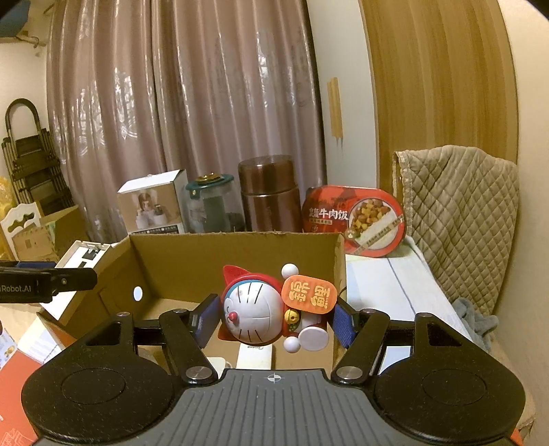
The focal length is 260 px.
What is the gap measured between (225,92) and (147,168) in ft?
2.112

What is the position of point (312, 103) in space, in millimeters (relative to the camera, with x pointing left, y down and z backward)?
(-191, -691, -1186)

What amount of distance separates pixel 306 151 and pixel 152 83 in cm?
96.2

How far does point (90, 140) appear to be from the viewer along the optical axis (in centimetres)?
126.9

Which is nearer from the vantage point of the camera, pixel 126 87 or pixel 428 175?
pixel 428 175

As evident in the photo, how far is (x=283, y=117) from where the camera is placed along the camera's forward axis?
1.242 meters

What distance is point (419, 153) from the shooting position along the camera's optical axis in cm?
46.7

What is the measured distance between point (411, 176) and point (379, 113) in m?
0.154

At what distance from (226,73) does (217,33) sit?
0.262 m

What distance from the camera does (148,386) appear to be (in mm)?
48

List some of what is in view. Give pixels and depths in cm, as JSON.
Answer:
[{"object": "cat figurine", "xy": [261, 309], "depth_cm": 12.1}]

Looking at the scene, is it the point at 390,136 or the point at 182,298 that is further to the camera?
the point at 390,136

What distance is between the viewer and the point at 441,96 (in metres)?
0.441

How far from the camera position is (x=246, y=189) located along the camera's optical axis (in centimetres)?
47.1

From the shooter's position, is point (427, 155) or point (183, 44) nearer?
point (427, 155)

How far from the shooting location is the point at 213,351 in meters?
0.311

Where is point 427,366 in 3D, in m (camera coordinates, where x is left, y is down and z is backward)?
(-0.041, 0.034, -0.053)

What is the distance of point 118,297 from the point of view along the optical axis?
339 mm
